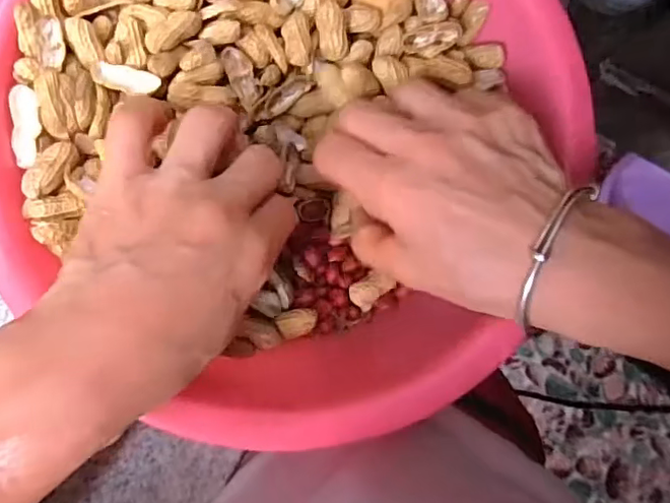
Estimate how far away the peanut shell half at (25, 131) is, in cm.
25.3
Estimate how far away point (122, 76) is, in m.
0.26
